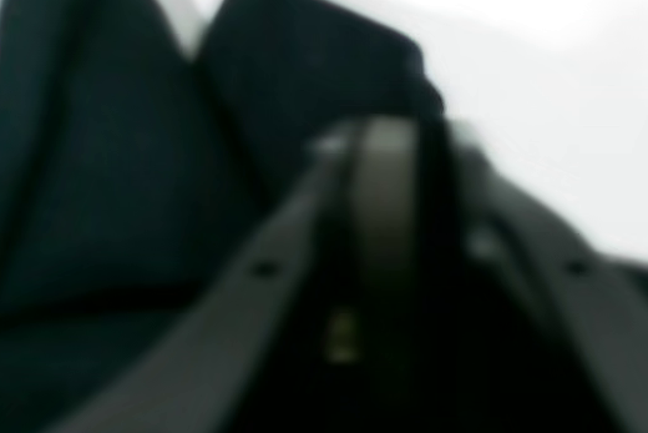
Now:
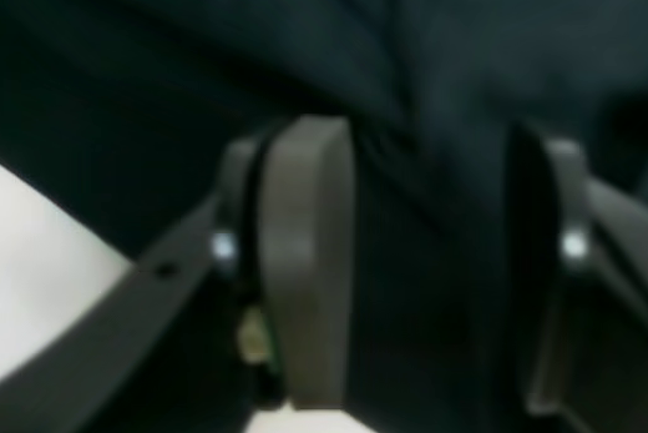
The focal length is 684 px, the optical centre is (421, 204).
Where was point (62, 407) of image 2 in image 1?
on the gripper
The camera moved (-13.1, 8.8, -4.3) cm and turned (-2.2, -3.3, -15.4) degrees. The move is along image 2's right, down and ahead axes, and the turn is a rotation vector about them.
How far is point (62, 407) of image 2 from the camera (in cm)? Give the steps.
Same point in image 1: it moves with the camera, so can't triangulate
Estimated depth ≈ 6.1 cm
